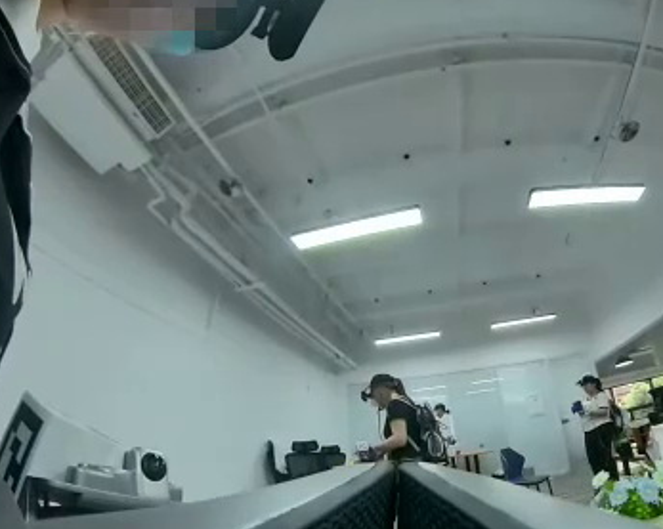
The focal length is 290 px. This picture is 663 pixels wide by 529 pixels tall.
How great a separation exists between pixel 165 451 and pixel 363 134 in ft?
11.276

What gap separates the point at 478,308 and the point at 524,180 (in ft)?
11.077

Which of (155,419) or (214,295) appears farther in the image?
(214,295)

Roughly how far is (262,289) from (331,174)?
4.806 ft

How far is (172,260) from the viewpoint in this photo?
305.9cm

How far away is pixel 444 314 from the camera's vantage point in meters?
5.729

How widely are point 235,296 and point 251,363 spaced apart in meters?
0.906

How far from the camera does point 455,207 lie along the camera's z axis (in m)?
3.375

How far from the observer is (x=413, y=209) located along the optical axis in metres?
2.355

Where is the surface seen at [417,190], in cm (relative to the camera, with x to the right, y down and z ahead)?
(95.7, -88.4, 323.0)

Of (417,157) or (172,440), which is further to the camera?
(417,157)

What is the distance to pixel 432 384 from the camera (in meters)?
5.176

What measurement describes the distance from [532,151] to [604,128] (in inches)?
33.08

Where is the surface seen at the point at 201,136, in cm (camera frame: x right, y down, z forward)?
(-94.6, -92.4, 204.7)

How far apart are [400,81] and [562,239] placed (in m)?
3.376

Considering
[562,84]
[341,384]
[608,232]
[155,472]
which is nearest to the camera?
[155,472]

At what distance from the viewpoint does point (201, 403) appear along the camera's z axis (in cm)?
278.8

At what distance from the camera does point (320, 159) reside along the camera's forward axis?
2.986 m

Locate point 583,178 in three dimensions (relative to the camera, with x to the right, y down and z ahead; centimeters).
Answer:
(291.4, -119.2, 263.3)

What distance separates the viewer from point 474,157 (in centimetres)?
277.0

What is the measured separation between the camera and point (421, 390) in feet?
17.081

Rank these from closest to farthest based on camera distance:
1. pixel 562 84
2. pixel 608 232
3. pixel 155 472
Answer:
pixel 155 472 → pixel 562 84 → pixel 608 232
